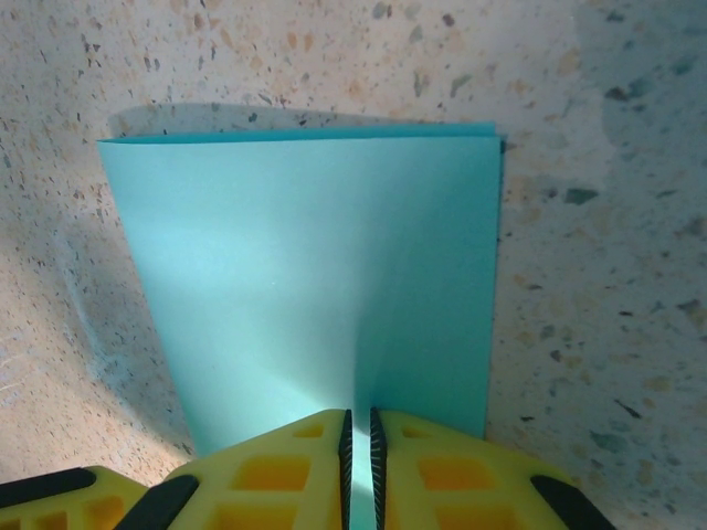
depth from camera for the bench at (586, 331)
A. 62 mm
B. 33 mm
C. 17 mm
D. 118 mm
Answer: A
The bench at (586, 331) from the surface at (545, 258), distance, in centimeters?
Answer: 1.2 cm
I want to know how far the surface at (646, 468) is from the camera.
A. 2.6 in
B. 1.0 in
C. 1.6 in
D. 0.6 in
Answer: A
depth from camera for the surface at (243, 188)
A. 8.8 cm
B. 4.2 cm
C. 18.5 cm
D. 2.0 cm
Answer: A
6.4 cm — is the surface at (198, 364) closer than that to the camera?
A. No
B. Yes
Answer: A
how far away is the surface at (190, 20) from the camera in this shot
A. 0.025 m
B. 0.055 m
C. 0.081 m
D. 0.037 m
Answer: C
